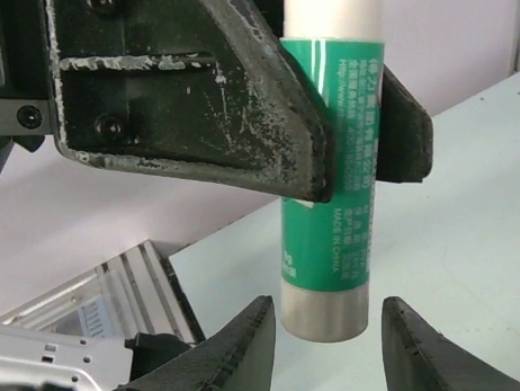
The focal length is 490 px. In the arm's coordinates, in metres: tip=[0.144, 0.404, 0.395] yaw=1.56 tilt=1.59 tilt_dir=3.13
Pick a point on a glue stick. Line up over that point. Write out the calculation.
Glue stick: pixel (332, 41)
Where the gripper would land: (326, 308)
Error right in the image ≈ 0.020 m
Error up in the image ≈ -0.004 m
Image right, in the arm's axes = (cos(yaw), sin(yaw)) = (cos(1.56), sin(1.56)) = (0.011, 1.000)
Image up, in the arm's axes = (-sin(yaw), cos(yaw)) = (-1.000, 0.011)
Move = error right × image right + error up × image up = 0.020 × (0.011, 1.000) + (-0.004) × (-1.000, 0.011) = (0.004, 0.020) m
New position = tip + move = (0.144, 0.404) + (0.004, 0.020) = (0.148, 0.424) m
Distance to move = √(0.004² + 0.020²) = 0.02040 m
Lined up already (within 0.02 m)? 0.02040 ≥ 0.02, so no
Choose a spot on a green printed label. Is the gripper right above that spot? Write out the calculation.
Green printed label: pixel (325, 230)
Where the gripper would land: (326, 308)
Error right in the image ≈ 0.012 m
Error up in the image ≈ -0.020 m, after correcting for the viewing angle (in raw pixels, the point is above the landing spot)
Image right, in the arm's axes = (cos(yaw), sin(yaw)) = (cos(1.56), sin(1.56)) = (0.011, 1.000)
Image up, in the arm's axes = (-sin(yaw), cos(yaw)) = (-1.000, 0.011)
Move = error right × image right + error up × image up = 0.012 × (0.011, 1.000) + (-0.020) × (-1.000, 0.011) = (0.020, 0.012) m
New position = tip + move = (0.144, 0.404) + (0.020, 0.012) = (0.164, 0.416) m
Distance to move = √(0.020² + 0.012²) = 0.023 m
Lined up (within 0.02 m)? 0.023 ≥ 0.02, so no
